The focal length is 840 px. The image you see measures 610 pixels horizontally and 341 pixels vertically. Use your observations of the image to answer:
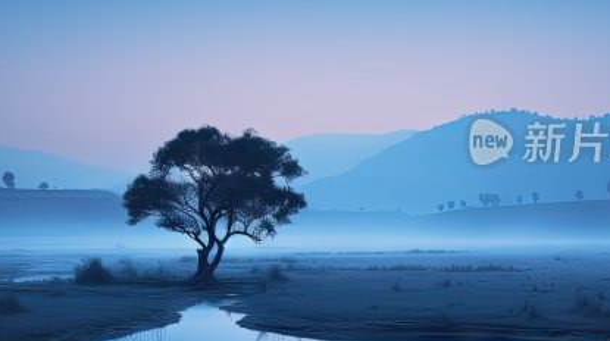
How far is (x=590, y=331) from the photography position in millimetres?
30989

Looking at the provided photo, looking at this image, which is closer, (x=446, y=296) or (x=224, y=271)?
(x=446, y=296)

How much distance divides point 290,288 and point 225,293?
159 inches

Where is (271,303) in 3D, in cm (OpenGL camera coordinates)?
(-176, -673, -4272)

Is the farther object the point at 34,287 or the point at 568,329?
the point at 34,287

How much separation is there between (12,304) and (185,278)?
94.8ft

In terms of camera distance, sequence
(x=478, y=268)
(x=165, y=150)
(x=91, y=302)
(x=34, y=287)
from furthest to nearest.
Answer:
1. (x=478, y=268)
2. (x=165, y=150)
3. (x=34, y=287)
4. (x=91, y=302)

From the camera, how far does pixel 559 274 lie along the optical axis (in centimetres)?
6787

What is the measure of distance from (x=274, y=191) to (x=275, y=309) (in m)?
22.9

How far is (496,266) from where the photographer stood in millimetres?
75905

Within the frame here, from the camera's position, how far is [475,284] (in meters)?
53.4

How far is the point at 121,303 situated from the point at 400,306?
1351 cm

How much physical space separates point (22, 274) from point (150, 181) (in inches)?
535

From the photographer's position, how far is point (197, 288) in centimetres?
5326

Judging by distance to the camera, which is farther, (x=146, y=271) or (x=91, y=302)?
(x=146, y=271)

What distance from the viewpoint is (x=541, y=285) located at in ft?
173

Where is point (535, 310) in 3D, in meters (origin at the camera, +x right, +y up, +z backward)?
(9.21, -5.66, -35.41)

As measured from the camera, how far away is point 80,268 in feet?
192

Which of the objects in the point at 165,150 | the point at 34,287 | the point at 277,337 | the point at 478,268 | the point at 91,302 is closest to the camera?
the point at 277,337

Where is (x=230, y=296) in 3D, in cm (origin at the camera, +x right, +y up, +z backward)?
(-454, -756, -5042)

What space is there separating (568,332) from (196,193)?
35.8m

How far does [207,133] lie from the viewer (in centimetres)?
6202

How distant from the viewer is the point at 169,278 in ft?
199
